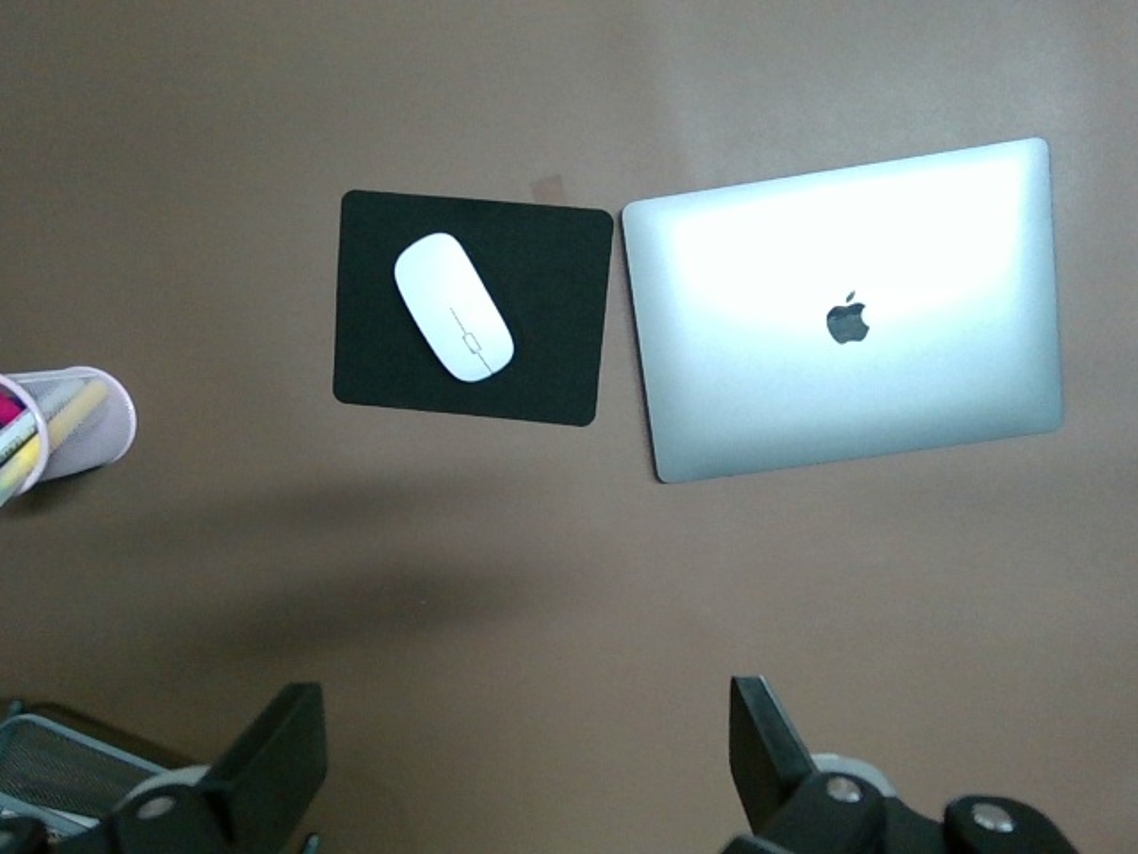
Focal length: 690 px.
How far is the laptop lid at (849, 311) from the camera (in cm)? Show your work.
Physical size ~ 30.1 cm
Edge pixels: (640, 340), (1054, 283)
Size in pixels = sqrt((1054 - 640)**2 + (340 - 283)**2) = 418 px
Depth = focal length * physical size / size in pixels = 690 * 30.1 / 418 = 49.7 cm
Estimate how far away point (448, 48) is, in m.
0.50
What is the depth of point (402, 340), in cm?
53.1
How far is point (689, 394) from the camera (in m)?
0.52
